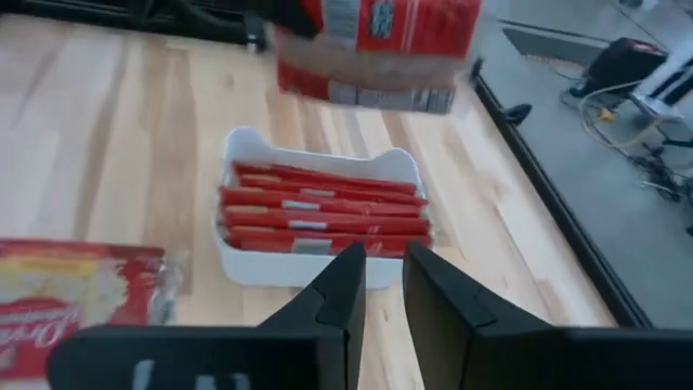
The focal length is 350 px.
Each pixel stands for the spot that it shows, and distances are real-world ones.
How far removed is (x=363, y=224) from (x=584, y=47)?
431.1 centimetres

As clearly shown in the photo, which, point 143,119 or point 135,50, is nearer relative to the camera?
point 143,119

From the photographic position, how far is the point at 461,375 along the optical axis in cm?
6.2

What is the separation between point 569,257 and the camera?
47.7 cm

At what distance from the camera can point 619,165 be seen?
2.44 m

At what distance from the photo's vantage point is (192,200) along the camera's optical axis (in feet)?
1.22

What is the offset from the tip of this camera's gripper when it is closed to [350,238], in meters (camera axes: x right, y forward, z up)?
(-0.012, 0.163, -0.012)

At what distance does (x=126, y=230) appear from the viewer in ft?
1.09

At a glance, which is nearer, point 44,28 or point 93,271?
point 93,271

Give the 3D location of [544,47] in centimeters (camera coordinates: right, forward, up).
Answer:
(181.4, 330.2, 144.1)

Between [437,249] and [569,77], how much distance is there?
11.148 feet

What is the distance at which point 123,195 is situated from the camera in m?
0.35

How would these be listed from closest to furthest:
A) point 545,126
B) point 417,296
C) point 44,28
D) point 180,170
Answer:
point 417,296 < point 180,170 < point 44,28 < point 545,126

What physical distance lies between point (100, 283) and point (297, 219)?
174mm

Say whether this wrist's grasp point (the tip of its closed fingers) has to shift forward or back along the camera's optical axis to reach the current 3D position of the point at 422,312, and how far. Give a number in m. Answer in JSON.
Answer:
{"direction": "back", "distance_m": 0.027}

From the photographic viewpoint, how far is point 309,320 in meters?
0.06

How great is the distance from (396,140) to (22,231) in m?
0.43

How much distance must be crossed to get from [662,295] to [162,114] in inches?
92.83

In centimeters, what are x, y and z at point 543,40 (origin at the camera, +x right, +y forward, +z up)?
(184.8, 338.1, 153.9)

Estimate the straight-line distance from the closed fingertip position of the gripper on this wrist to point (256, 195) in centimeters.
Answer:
17.1

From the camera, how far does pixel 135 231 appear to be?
33.4cm

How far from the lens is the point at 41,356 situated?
247 millimetres

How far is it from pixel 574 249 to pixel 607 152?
256.5 centimetres

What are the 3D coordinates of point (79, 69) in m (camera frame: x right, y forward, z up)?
(-0.338, 0.433, 0.161)

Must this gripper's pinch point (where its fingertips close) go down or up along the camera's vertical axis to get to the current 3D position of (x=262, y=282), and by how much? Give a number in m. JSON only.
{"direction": "down", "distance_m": 0.057}

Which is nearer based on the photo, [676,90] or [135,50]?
[135,50]

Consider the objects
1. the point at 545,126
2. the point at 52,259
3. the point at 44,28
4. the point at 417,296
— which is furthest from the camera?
the point at 545,126
